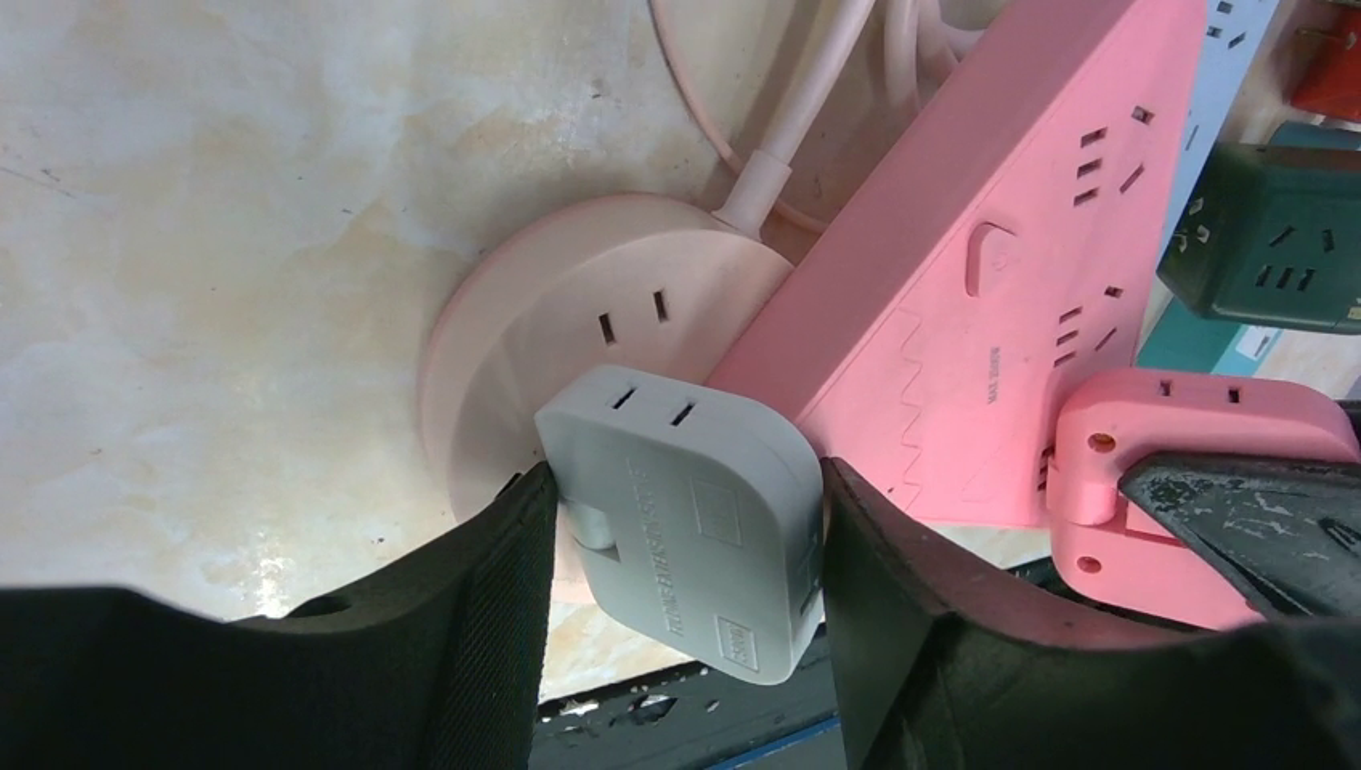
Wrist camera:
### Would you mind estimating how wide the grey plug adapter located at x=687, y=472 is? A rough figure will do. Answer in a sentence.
The real width of the grey plug adapter located at x=687, y=472 is roughly 6 centimetres.

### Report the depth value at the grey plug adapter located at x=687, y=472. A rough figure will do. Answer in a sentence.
The estimated depth of the grey plug adapter located at x=687, y=472 from the camera is 12 centimetres.

